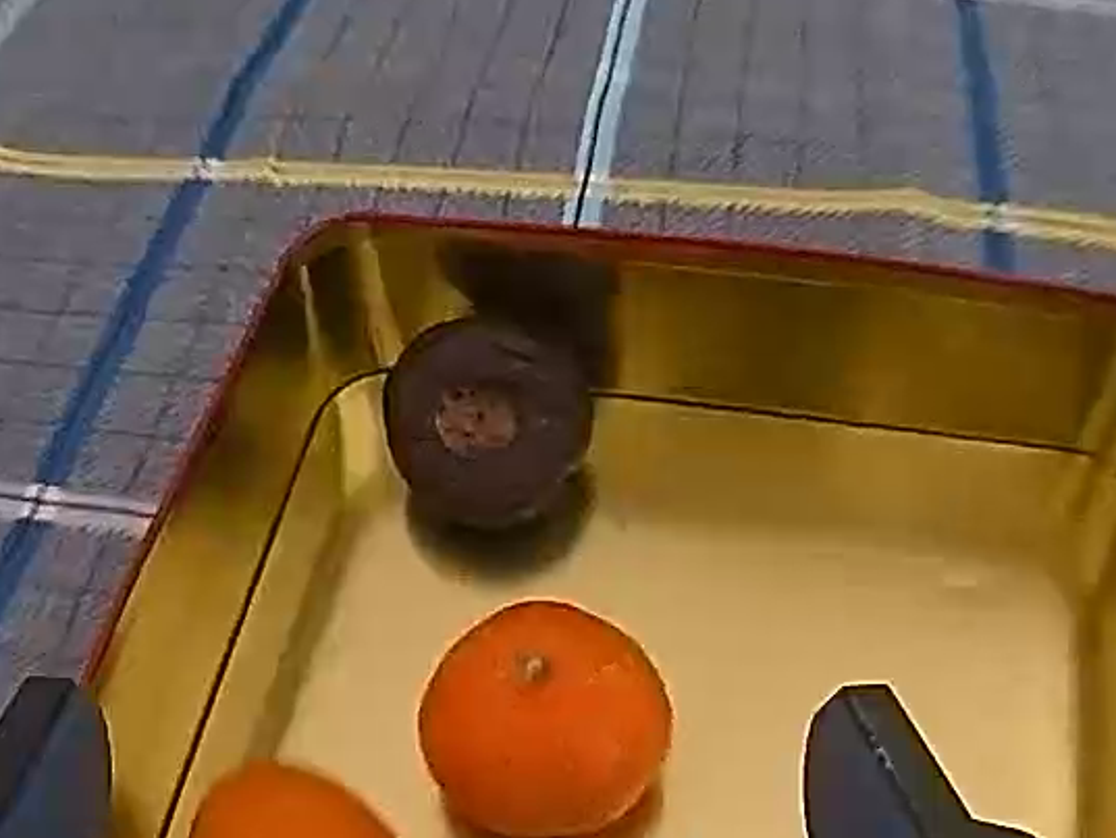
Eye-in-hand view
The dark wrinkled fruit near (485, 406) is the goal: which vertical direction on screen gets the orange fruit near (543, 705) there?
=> up
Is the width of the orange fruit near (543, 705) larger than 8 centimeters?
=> No.
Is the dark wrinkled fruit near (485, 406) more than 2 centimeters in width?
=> Yes.
